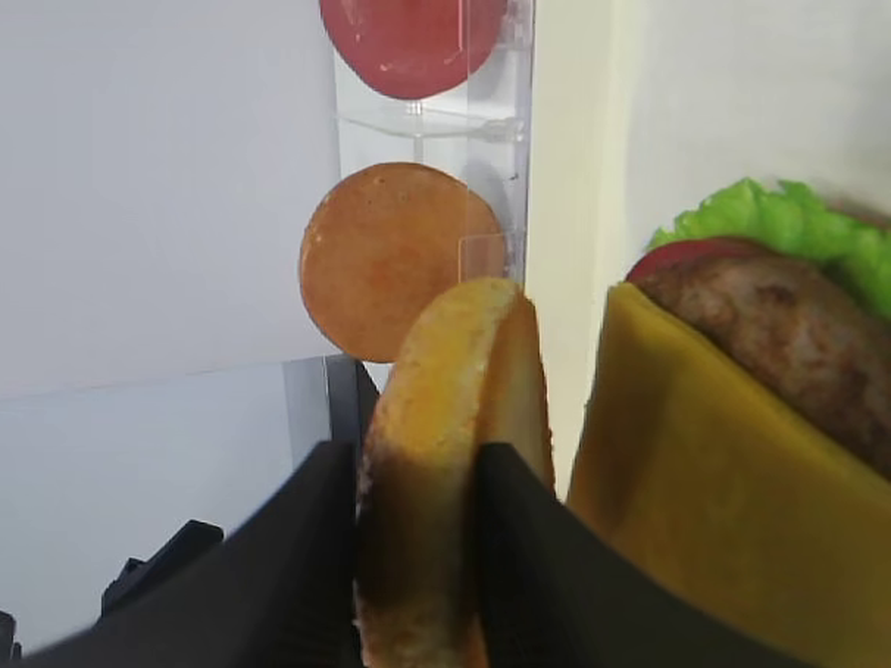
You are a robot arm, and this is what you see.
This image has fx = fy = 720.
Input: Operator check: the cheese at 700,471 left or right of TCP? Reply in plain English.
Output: The cheese at 700,471 lies to the gripper's right.
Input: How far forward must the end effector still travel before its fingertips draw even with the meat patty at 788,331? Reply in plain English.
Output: The forward offset of the meat patty at 788,331 from the gripper's fingertips along the approach axis is 15mm.
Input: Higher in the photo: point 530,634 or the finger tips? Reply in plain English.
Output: The finger tips are higher in the photo.
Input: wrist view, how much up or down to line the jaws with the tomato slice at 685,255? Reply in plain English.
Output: The vertical component of the tomato slice at 685,255's offset from the gripper axis, in the wrist image, is 24mm up.
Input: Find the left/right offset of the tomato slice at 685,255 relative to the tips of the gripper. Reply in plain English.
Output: Compared with the fingertips, the tomato slice at 685,255 sits off to the side by 60mm to the right.
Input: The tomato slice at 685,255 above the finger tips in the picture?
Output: Yes.
